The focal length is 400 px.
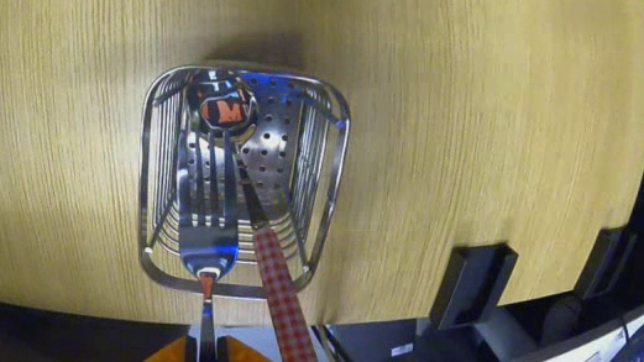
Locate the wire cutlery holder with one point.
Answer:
(329, 143)

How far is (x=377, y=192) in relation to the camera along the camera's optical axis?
272 mm

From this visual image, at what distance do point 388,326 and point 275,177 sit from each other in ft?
1.97

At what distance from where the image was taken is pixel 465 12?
23.0 cm

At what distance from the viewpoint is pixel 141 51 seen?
215 mm

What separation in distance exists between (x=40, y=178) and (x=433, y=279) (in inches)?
12.31

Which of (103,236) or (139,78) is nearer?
(139,78)

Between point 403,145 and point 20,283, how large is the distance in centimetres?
33.4

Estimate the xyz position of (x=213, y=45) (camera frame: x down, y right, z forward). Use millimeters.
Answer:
(-93, -60, 220)

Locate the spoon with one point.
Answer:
(226, 106)

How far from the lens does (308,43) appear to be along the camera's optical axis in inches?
8.97

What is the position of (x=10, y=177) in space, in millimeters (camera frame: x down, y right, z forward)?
(-3, -223, 231)

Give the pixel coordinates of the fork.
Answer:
[208, 211]

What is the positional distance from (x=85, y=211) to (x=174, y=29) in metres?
0.16

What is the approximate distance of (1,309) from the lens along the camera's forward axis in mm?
282

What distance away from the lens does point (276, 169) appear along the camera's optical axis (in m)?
0.24

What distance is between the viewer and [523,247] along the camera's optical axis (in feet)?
1.02

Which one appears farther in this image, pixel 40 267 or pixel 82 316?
pixel 82 316

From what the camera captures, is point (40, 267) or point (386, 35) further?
point (40, 267)

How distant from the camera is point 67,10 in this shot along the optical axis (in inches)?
7.69
